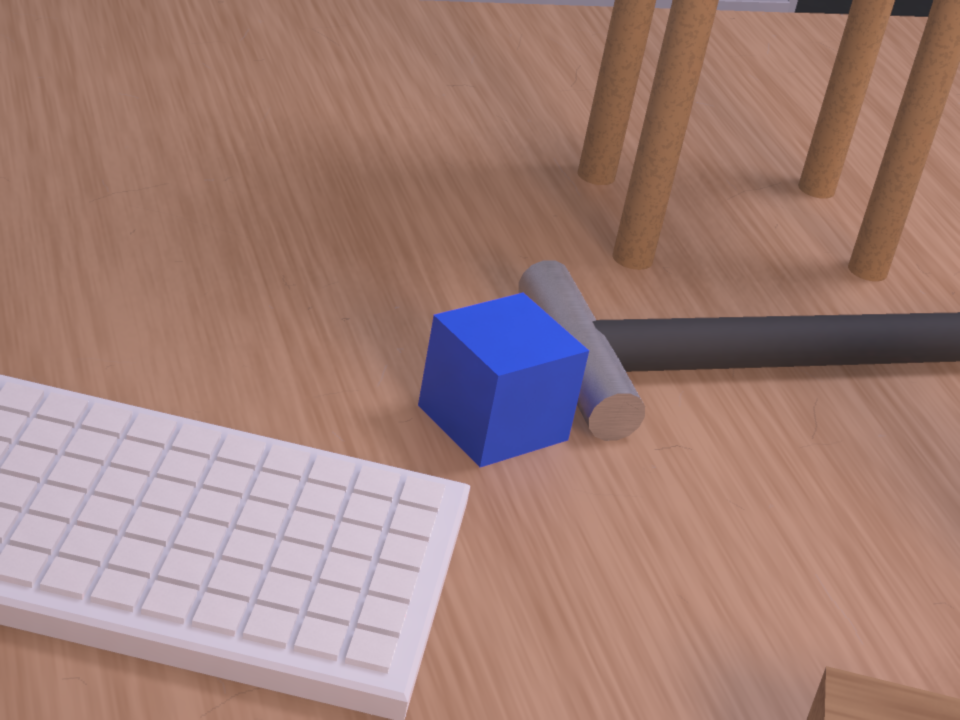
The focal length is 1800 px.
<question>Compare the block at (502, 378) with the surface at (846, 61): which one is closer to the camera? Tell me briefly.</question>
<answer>The block at (502, 378) is closest.</answer>
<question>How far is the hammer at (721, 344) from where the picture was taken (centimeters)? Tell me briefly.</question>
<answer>That's 85.3 cm.</answer>
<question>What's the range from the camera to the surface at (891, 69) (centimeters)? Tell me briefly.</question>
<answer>Close to 121.2 cm.</answer>
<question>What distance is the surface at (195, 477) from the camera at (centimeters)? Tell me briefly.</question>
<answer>71.3 cm, roughly.</answer>
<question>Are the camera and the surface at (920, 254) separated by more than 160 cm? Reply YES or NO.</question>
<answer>NO</answer>
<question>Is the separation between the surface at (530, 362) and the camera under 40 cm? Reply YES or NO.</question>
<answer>NO</answer>
